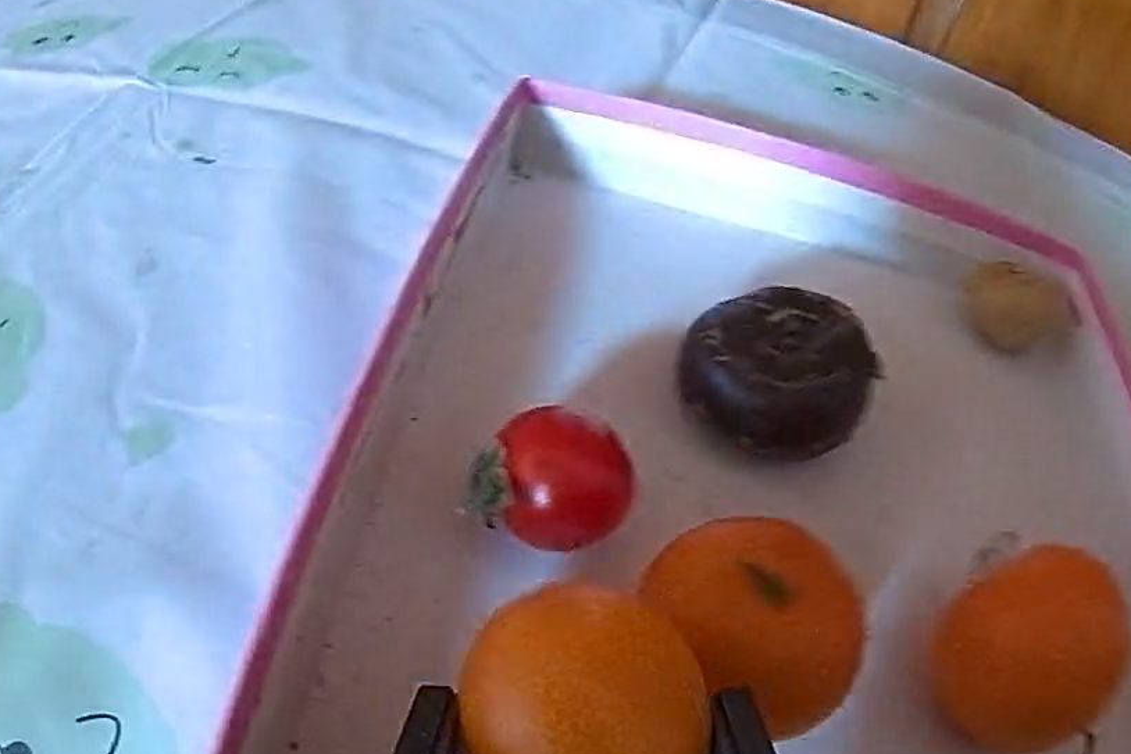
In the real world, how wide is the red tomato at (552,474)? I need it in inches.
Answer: 1
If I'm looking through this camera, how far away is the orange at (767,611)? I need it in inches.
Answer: 5
